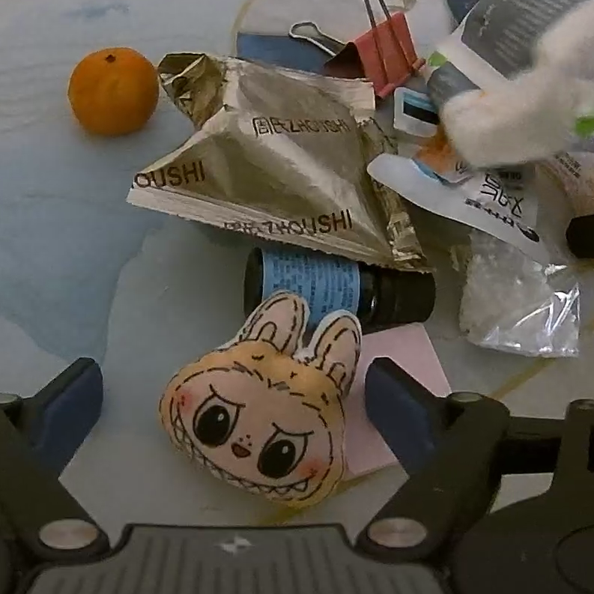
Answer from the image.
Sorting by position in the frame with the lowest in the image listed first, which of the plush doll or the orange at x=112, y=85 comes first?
the plush doll
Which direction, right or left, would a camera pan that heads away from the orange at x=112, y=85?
right
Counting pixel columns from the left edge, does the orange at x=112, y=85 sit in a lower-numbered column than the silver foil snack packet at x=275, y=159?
yes
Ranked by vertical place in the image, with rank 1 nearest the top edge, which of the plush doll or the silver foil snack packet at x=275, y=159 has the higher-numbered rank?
the plush doll
